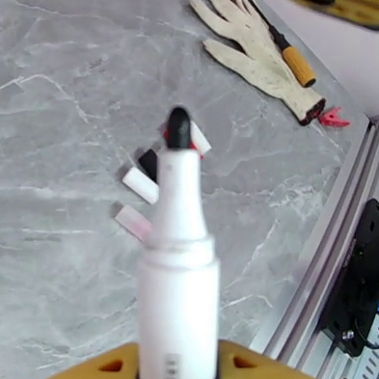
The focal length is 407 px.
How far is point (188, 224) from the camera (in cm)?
6.6
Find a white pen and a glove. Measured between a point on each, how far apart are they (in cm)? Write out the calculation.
White pen: at (178, 279), depth: about 6.3 cm
Glove: at (252, 54), depth: about 45.8 cm
Gap across the image: about 16.4 cm
Depth gap = 45.8 - 6.3 = 39.5 cm
Total distance = sqrt(gap across the image^2 + depth gap^2) = sqrt(16.4^2 + 39.5^2) = 42.8 cm
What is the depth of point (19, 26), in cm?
33.1
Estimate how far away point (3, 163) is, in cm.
27.6
